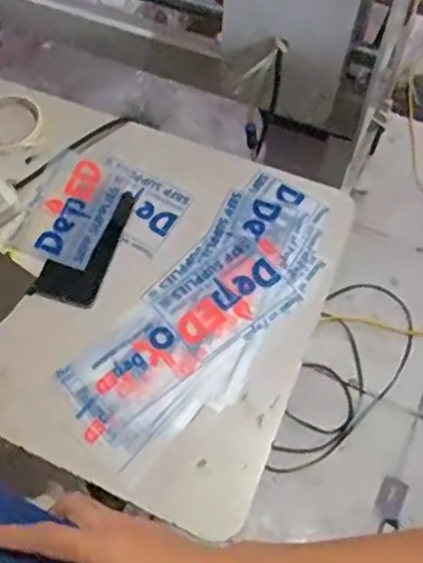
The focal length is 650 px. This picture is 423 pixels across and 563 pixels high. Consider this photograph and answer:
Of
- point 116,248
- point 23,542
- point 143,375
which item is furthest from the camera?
point 116,248

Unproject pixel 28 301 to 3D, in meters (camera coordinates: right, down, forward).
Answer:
(-0.196, 0.022, 0.687)

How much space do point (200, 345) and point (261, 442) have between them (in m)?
0.109

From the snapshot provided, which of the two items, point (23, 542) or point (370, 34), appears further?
point (370, 34)

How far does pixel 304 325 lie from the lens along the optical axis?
0.692m

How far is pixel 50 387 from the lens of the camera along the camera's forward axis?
25.43 inches

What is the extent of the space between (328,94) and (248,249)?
26.4 centimetres

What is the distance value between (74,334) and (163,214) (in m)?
0.171

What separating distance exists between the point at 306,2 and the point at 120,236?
0.339m

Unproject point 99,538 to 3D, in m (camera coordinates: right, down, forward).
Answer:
(-0.076, 0.171, 0.448)

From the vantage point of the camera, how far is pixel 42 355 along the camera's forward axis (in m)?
0.661

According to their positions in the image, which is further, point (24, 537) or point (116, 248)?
point (116, 248)

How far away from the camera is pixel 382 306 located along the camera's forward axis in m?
1.507

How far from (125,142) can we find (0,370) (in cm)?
29.9

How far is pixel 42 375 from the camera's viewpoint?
651mm

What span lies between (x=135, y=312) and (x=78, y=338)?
6.4 cm

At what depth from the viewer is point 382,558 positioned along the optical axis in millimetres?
426

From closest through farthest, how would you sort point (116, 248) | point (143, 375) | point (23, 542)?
point (23, 542) < point (143, 375) < point (116, 248)

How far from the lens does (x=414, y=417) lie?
148.6cm

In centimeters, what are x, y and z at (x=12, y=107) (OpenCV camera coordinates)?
(-25.1, -22.0, 78.8)

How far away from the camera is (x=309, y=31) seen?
0.761m

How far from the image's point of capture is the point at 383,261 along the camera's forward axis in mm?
1541
